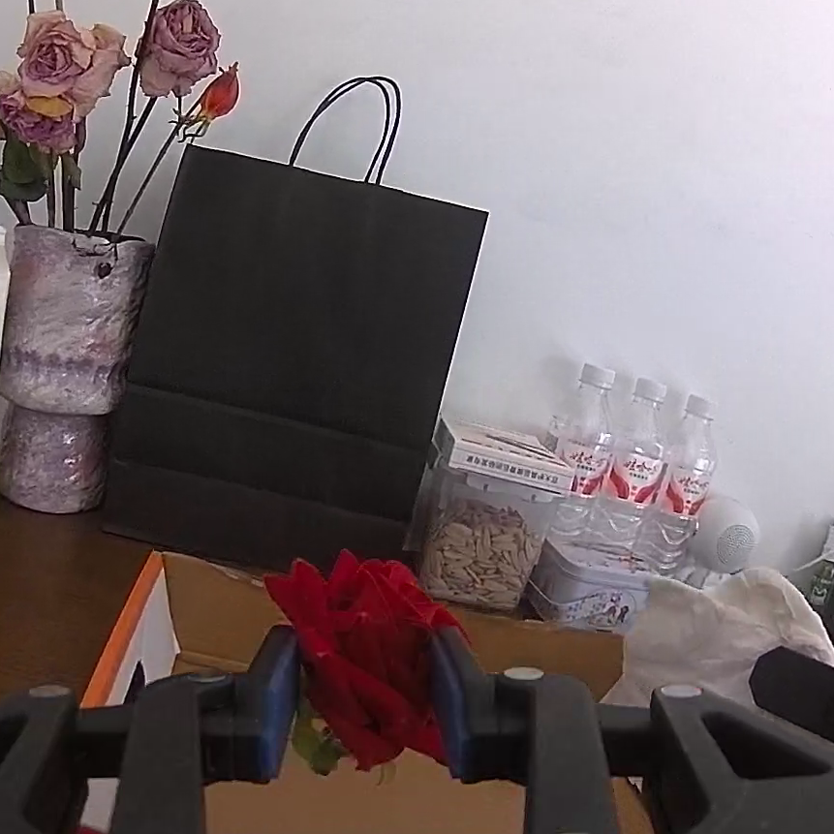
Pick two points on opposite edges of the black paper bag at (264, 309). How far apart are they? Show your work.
Physical span: about 24.9 cm
Edge pixels: (149, 280), (450, 357)
Span in pixels = sqrt((450 - 149)^2 + (357 - 280)^2) = 311 px
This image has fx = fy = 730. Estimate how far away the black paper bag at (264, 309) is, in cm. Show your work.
Depth = focal length * physical span / span in pixels = 730 * 24.9 / 311 = 58.4 cm
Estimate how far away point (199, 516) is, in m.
0.59
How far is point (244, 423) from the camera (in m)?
0.58
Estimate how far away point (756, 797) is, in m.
0.06
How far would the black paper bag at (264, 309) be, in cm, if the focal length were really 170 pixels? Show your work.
Depth = focal length * physical span / span in pixels = 170 * 24.9 / 311 = 13.6 cm
